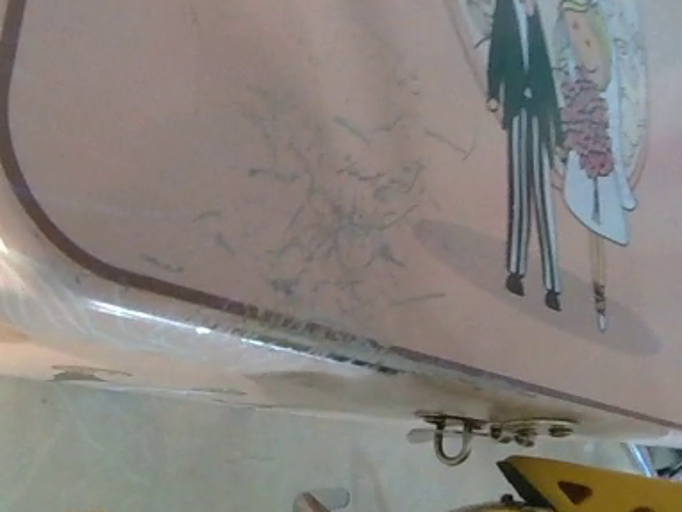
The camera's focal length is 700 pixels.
Q: Measure point (561, 120) to point (100, 491), straight line. Report lengths in mm.
A: 127 millimeters.
Q: camera to point (20, 214) distance pls
Report lengths in mm.
A: 59 millimeters.
Q: Which is at a greater distance from the camera, point (113, 156) or point (581, 511)?
A: Point (581, 511).
